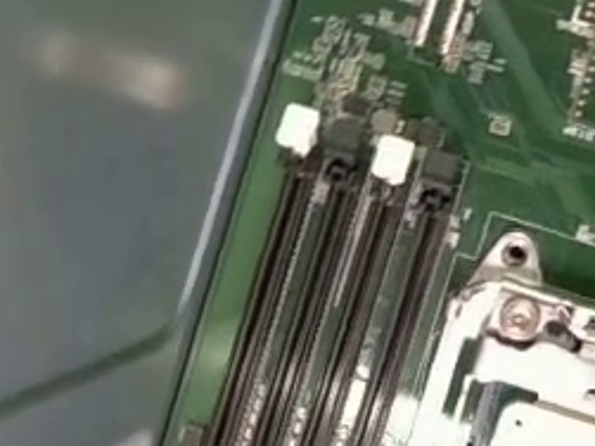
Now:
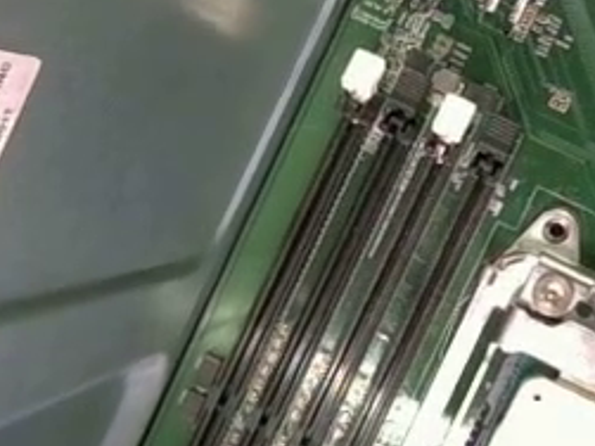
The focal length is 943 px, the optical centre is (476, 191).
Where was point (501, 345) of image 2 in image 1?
[476, 375]
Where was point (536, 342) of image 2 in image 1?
[511, 368]
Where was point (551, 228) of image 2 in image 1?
[510, 252]
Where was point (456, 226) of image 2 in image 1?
[414, 264]
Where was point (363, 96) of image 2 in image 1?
[302, 150]
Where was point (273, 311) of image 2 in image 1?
[247, 374]
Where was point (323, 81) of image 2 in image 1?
[264, 138]
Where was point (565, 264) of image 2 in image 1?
[528, 286]
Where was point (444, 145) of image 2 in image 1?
[389, 187]
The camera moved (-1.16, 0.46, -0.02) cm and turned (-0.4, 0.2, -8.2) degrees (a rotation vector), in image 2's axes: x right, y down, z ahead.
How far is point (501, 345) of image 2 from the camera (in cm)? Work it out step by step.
Same point in image 1: (476, 375)
Lens distortion: small
With the camera's turn undone = (476, 375) rotated by (0.4, -0.2, 8.2) degrees = (447, 366)
Shift in x = 447 − 501 = -54 px
Pixels from centre = 447 − 476 = -29 px
Depth = (focal length × move right − pixels from centre × move ahead) ÷ shift = (943 × (-1.16) − (-29) × (-0.02)) ÷ (-54) = (-1093.88 − 0.58) ÷ (-54) = -1094.46 ÷ (-54) = 20.3 cm
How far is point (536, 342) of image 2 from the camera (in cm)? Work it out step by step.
Same point in image 1: (511, 368)
Lens distortion: small
With the camera's turn undone = (511, 368) rotated by (0.4, -0.2, 8.2) degrees = (483, 364)
Shift in x = 483 − 536 = -53 px
Pixels from centre = 483 − 476 = 7 px
Depth = (focal length × move right − pixels from centre × move ahead) ÷ shift = (943 × (-1.16) − 7 × (-0.02)) ÷ (-53) = (-1093.88 − (-0.14)) ÷ (-53) = -1093.74 ÷ (-53) = 20.6 cm
